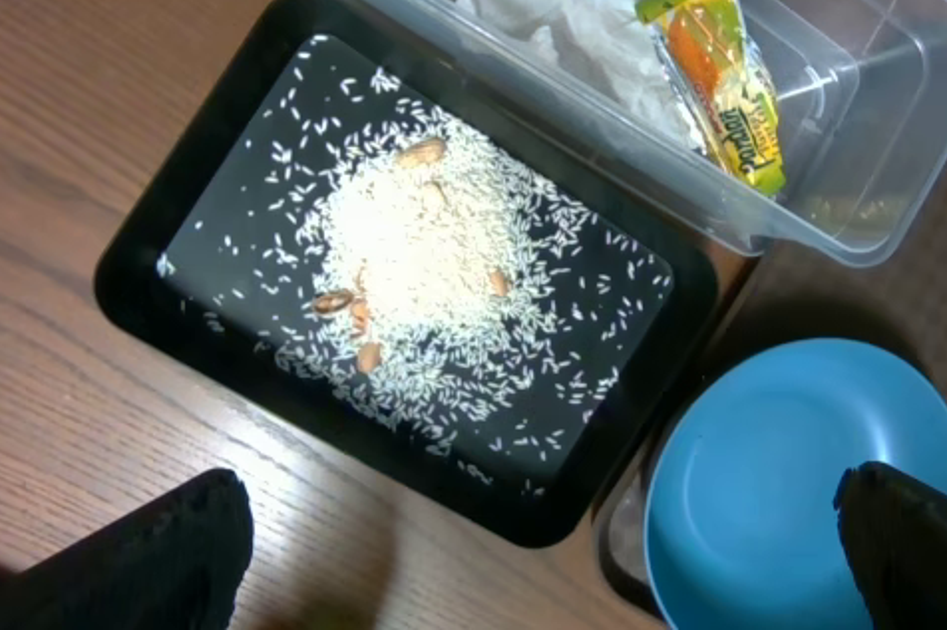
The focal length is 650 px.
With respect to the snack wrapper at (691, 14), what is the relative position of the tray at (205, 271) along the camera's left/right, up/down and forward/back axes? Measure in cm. left 25.3, down 13.1, forward 0.9
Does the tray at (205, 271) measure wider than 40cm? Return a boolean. false
